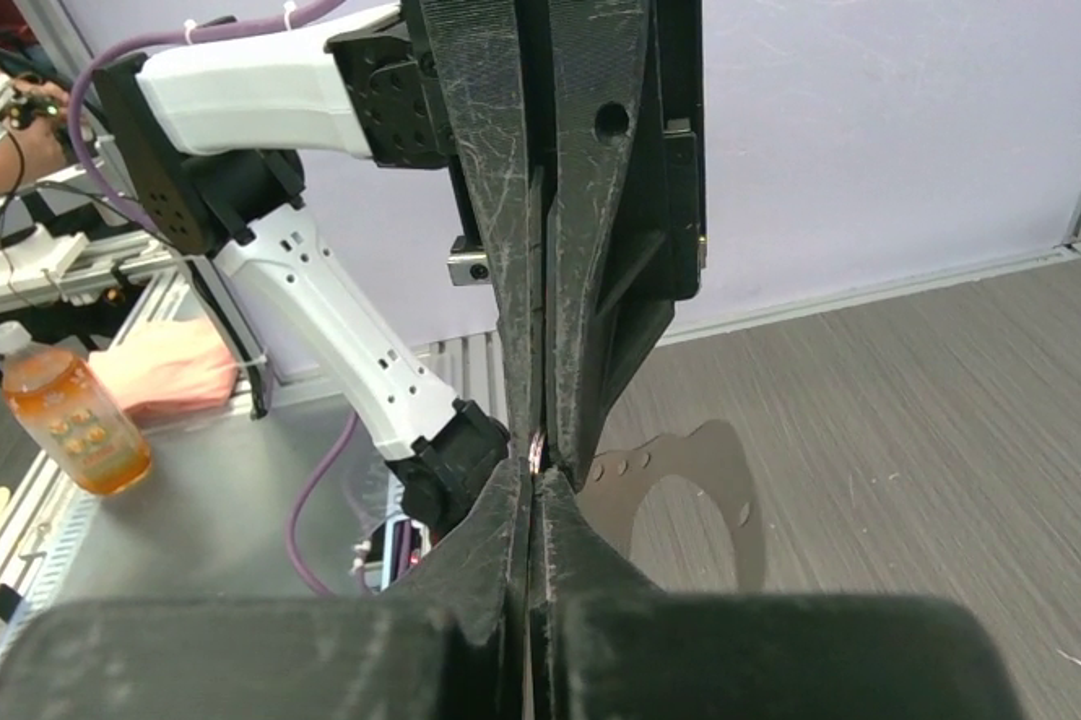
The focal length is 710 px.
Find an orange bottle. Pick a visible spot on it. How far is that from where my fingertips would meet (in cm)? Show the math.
Where the fingertips would meet: pixel (531, 484), depth ~ 14.9 cm
Orange bottle: pixel (69, 413), depth ~ 70.0 cm
Forward = object depth - fingertip depth = 70.0 - 14.9 = 55.1 cm
Right of the fingertips ~ -47.6 cm
Down from the fingertips ~ -0.3 cm
Distance = sqrt(forward**2 + right**2 + down**2) = sqrt(55.1**2 + (-47.6)**2 + (-0.3)**2) = 72.8 cm
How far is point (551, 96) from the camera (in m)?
0.16
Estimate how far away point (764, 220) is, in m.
0.81
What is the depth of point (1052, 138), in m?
0.78
